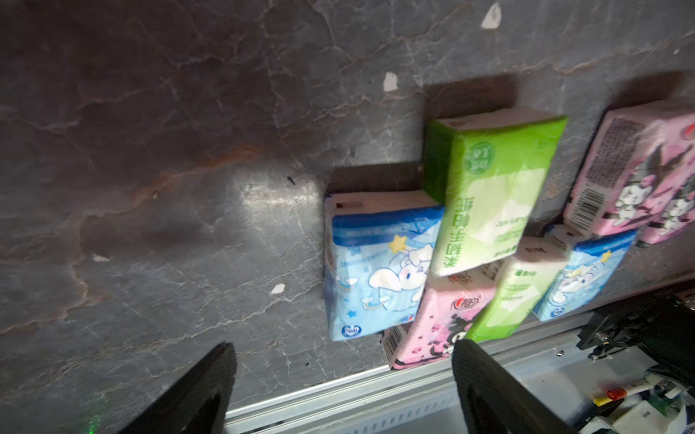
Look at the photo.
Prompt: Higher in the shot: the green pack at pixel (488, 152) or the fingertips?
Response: the green pack at pixel (488, 152)

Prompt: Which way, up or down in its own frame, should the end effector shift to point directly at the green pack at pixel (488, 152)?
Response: up

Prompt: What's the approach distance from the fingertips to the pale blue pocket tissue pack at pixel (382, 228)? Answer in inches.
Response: about 1.2 in

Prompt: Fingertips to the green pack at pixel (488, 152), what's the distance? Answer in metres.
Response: about 0.095 m

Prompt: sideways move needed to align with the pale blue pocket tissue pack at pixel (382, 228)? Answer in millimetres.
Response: 16 mm to the right

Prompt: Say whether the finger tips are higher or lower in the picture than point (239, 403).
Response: higher

